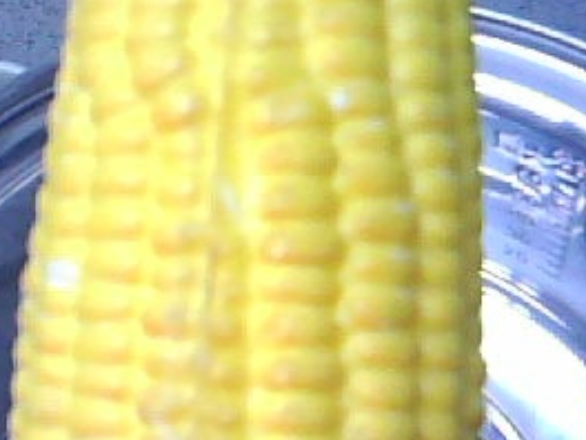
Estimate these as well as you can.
How far does the camera sit from the bright yellow corn cob at x=254, y=307, in centimeters?
Approximately 9.3 cm
Which is closer: the point at x=143, y=358, the point at x=498, y=434?
The point at x=143, y=358
Need depth of the point at x=160, y=334 from the camera. [centimeters]
Approximately 9.2 cm
Tell me if the point at x=556, y=74 is farther away than the point at x=249, y=130. Return a boolean.
True
How much distance separates the camera from the point at x=425, y=387, in centimeters?
Approximately 9.8 cm
